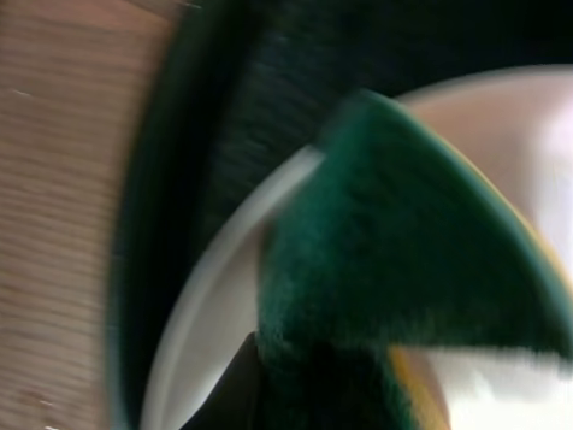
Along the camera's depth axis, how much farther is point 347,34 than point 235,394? 4.2cm
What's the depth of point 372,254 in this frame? 9.9cm
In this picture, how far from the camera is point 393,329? 9.9cm
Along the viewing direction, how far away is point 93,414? 11.5cm
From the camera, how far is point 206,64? 11.0cm
